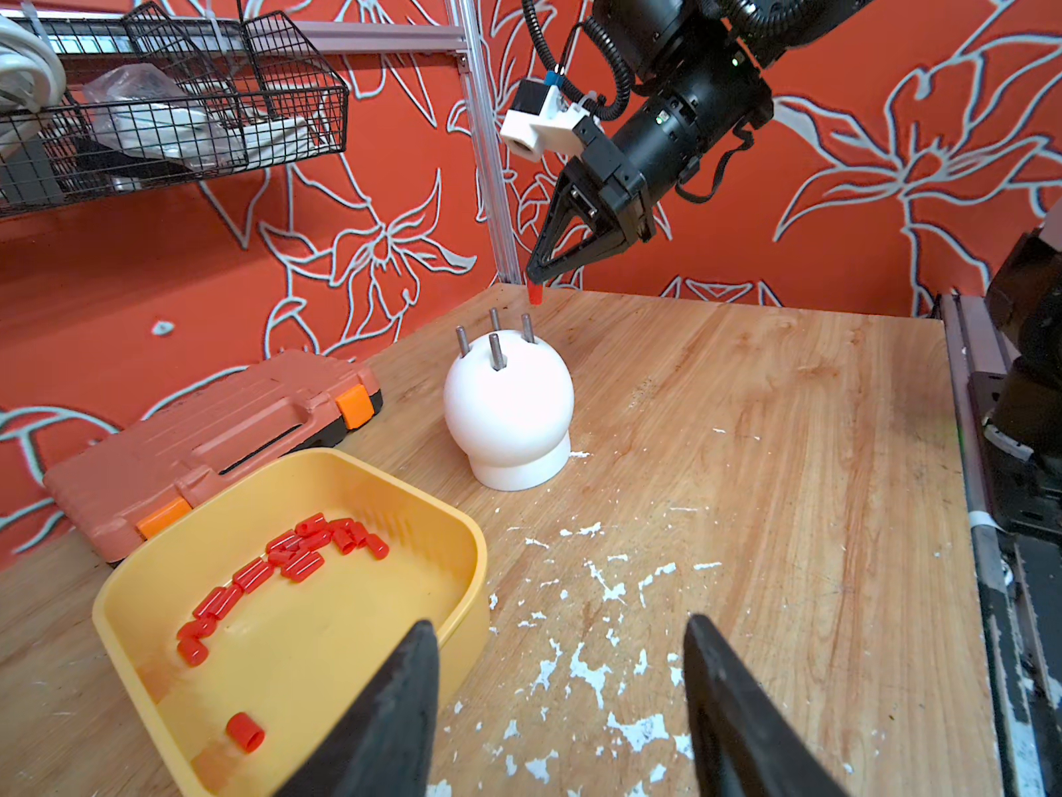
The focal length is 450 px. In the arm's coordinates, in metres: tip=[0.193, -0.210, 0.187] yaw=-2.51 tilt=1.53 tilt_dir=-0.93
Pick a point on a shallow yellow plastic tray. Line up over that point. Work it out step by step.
Shallow yellow plastic tray: at (301, 643)
Spot straight below the gripper: below the image
Offset right in the image ≈ -0.203 m
Offset up in the image ≈ 0.126 m
Image right, in the arm's axes = (cos(yaw), sin(yaw)) = (cos(-2.51), sin(-2.51)) = (-0.807, -0.590)
Image up, in the arm's axes = (-sin(yaw), cos(yaw)) = (0.590, -0.807)
Move = offset right × image right + offset up × image up = -0.203 × (-0.807, -0.590) + 0.126 × (0.590, -0.807) = (0.238, 0.018) m
Goal = tip + move = (0.193, -0.210) + (0.238, 0.018) = (0.431, -0.192) m
Length of the move = √(0.238² + 0.018²) = 0.239 m
Lined up to begin with (within 0.02 m)? 0.239 ≥ 0.02, so no
